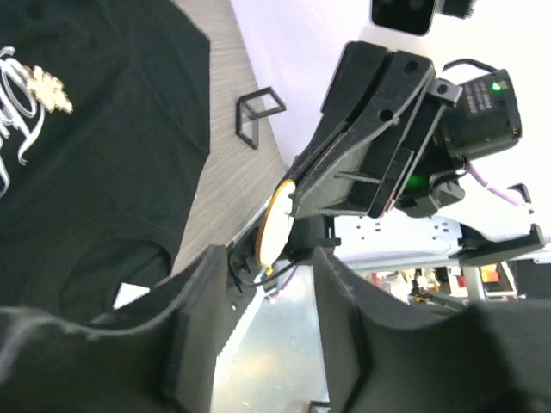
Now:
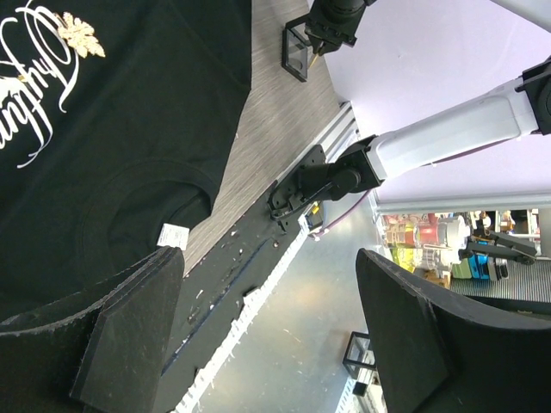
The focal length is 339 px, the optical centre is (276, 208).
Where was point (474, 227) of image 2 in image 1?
[411, 287]
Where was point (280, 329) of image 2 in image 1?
[239, 402]
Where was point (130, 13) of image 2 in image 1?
[99, 74]
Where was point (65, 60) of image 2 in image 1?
[30, 111]
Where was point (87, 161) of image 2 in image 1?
[44, 214]
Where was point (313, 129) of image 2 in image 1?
[265, 193]
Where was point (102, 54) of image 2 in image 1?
[70, 109]
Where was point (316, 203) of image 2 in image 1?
[270, 265]
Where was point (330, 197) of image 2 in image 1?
[286, 257]
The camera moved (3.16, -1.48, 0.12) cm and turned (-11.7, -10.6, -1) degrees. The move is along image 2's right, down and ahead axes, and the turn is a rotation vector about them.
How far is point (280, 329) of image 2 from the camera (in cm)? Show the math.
In image 1: (239, 402)
Lens distortion: small
With the camera's turn undone = (239, 402) rotated by (11.7, 10.6, 1) degrees = (300, 318)
Shift in x = 300 - 280 = 20 px
Pixels from centre = 300 - 276 = 24 px
Depth = (focal length × move right - pixels from centre × move ahead) / shift = (339 × 3.16 - 24 × 0.12) / 20 = (1071.24 - 2.88) / 20 = 1068.36 / 20 = 53.4 cm
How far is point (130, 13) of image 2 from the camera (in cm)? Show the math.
In image 1: (99, 74)
Lens distortion: small
With the camera's turn undone = (99, 74) rotated by (11.7, 10.6, 1) degrees = (162, -2)
Shift in x = 162 - 130 = 32 px
Pixels from centre = 162 - 276 = -114 px
Depth = (focal length × move right - pixels from centre × move ahead) / shift = (339 × 3.16 - (-114) × 0.12) / 32 = (1071.24 - (-13.68)) / 32 = 1084.92 / 32 = 33.9 cm
